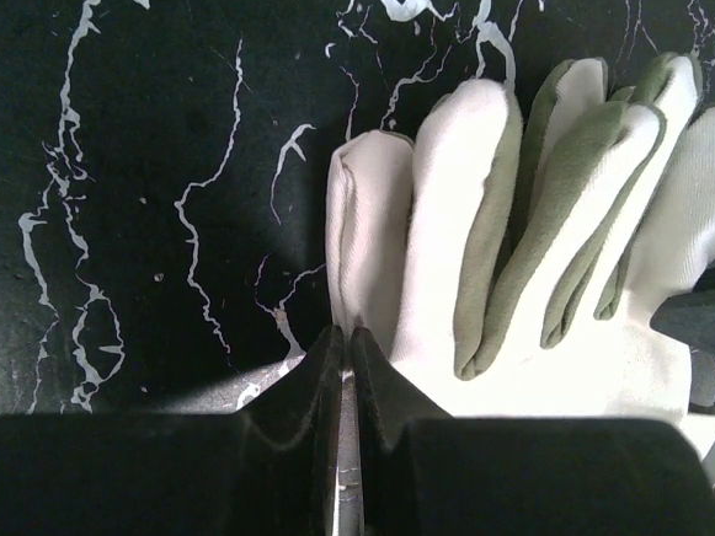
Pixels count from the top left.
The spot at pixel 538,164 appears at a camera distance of one hundred thirty-nine millimetres.
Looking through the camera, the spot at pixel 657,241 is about one hundred fifty-six millimetres away.
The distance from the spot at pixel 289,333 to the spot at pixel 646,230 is one hundred twenty millimetres.
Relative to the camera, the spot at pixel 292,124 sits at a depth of one hundred twenty-six millimetres.
